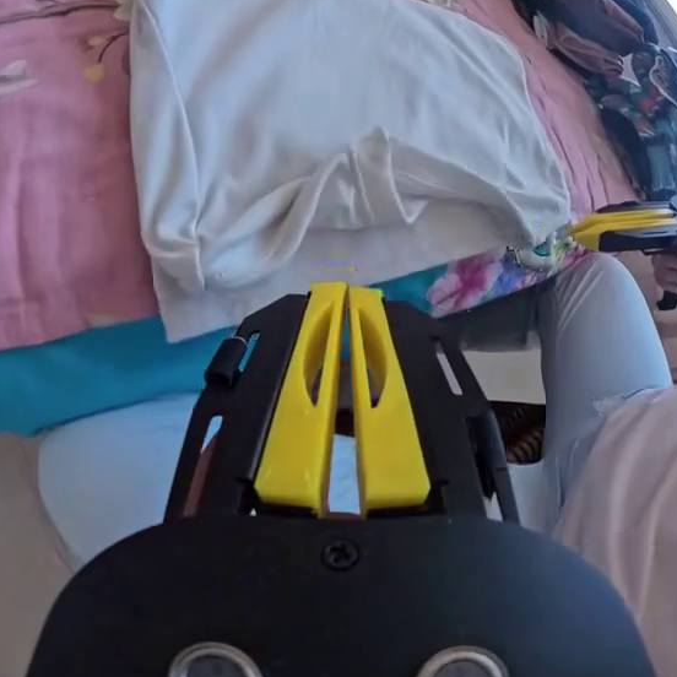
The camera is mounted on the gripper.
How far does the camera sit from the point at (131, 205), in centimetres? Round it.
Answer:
17 centimeters
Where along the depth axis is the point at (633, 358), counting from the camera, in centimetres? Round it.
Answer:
37 centimeters
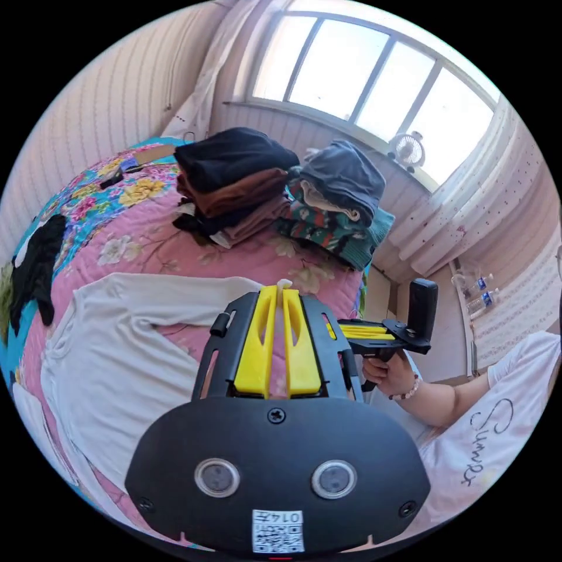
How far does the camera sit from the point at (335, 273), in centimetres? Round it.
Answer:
52 centimeters
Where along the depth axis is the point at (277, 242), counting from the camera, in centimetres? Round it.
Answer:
52 centimeters
